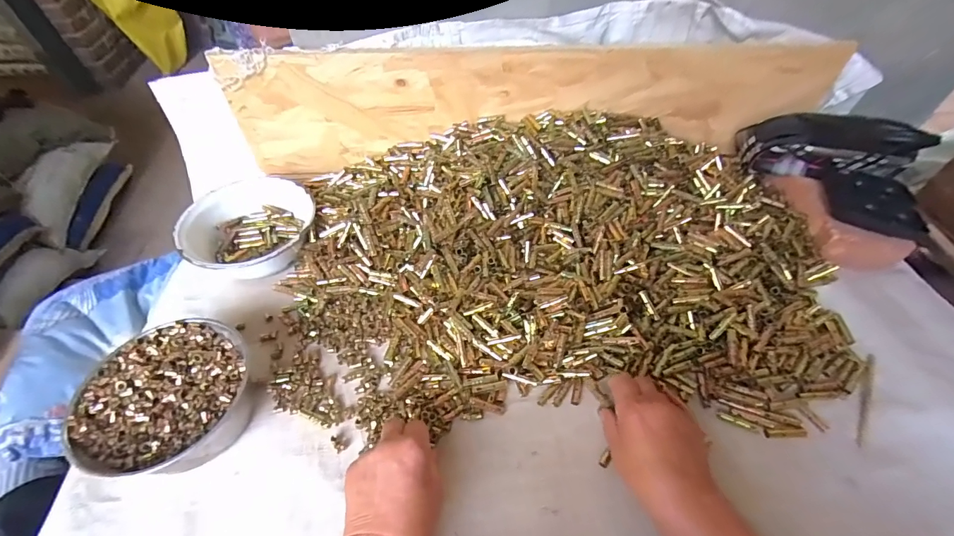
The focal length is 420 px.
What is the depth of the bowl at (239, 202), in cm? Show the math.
Edges: (174, 226), (310, 225)
Real size ≈ 19.7 cm
Apparent size = √((310 - 174)² + (226 - 225)²) = 136 px
Depth = focal length · real size / apparent size = 420 · 19.7 / 136 = 60.8 cm
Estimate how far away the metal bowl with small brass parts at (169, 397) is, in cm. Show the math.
Edges: (70, 404), (254, 404)
Real size ≈ 19.2 cm
Apparent size = 254 - 70 = 184 px
Depth = focal length · real size / apparent size = 420 · 19.2 / 184 = 43.8 cm
